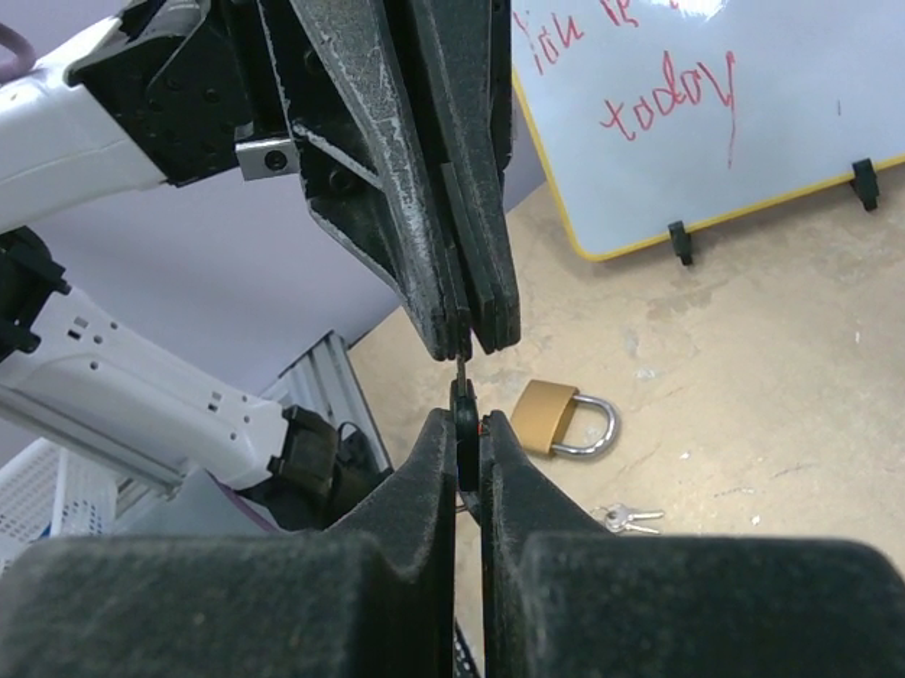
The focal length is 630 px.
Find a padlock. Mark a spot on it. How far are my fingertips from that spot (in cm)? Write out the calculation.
Where the fingertips would meet: pixel (470, 421), depth ≈ 15.0 cm
Padlock: pixel (544, 411), depth ≈ 55.6 cm
Ahead = object depth - fingertip depth = 55.6 - 15.0 = 40.6 cm
Right of the fingertips ≈ 6.1 cm
Down from the fingertips ≈ 3.2 cm
Total distance = sqrt(ahead^2 + right^2 + down^2) = sqrt(40.6^2 + 6.1^2 + 3.2^2) = 41.2 cm
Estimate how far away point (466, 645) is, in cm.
10.7
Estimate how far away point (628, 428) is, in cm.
52.0
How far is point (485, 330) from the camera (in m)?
0.119
